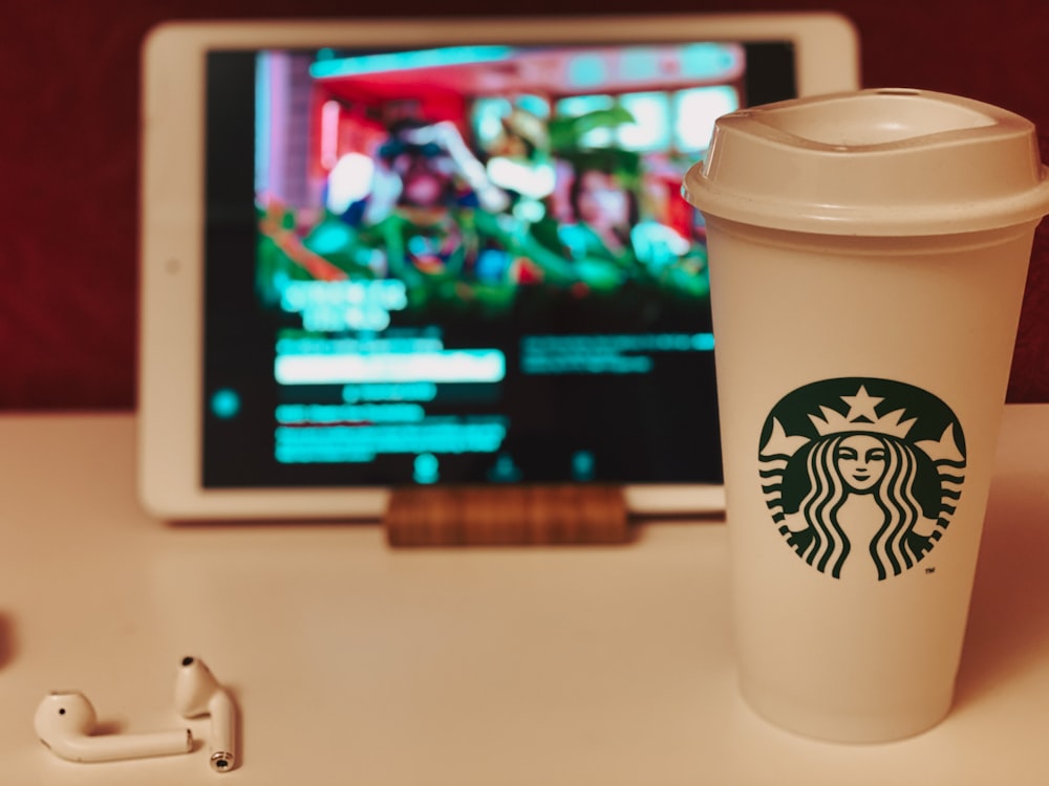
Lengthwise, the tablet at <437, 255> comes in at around 25cm.
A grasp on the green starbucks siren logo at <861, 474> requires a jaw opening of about 5cm.
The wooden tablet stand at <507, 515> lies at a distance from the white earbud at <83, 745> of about 16cm.
